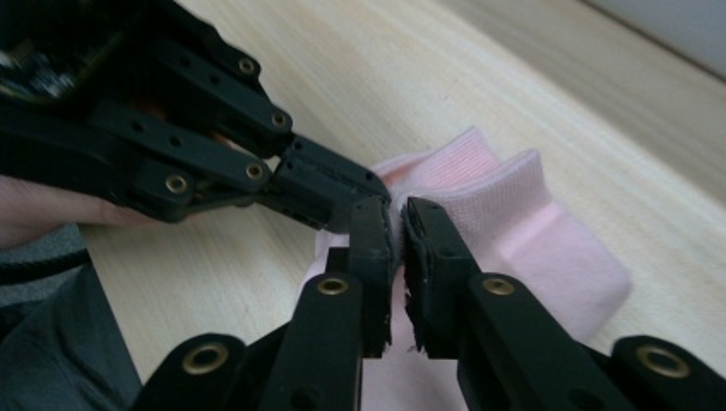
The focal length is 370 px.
Is it the point at (x=237, y=86) or the point at (x=312, y=38) that's closer to the camera?
the point at (x=237, y=86)

Give me the depth of the point at (x=553, y=213). [cm]
12.9 centimetres

Which is more close to camera, the point at (x=413, y=23) or the point at (x=502, y=110)?
the point at (x=502, y=110)

What's the range from the camera to the point at (x=630, y=235) (cm)?
13.5 centimetres

Give me the range from the camera to the point at (x=254, y=31). [cm]
20.9 centimetres

How long would a straight line from the point at (x=254, y=31) to the point at (x=553, y=213) be (cm)?
18.1 centimetres

